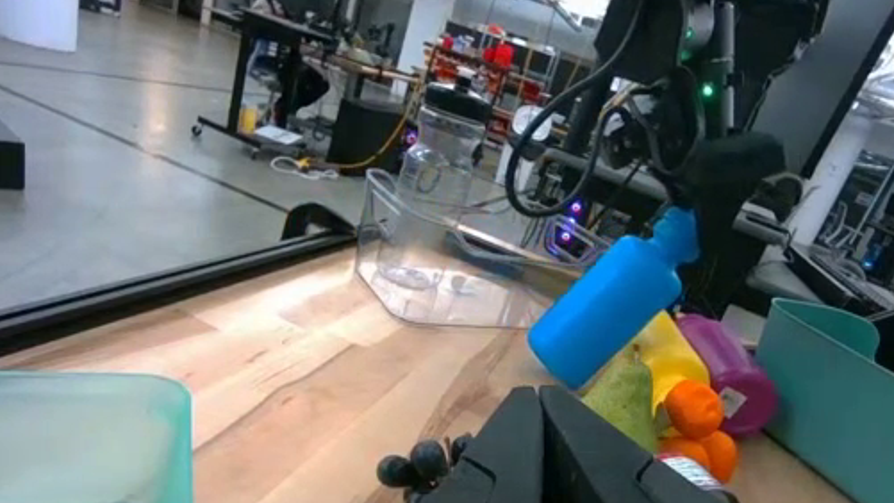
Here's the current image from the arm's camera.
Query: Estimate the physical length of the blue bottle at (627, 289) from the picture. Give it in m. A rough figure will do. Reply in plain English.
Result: About 0.17 m.
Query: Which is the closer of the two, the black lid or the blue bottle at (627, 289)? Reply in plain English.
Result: It looks like the blue bottle is nearer.
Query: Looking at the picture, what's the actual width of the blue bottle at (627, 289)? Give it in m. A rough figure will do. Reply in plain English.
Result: roughly 0.07 m
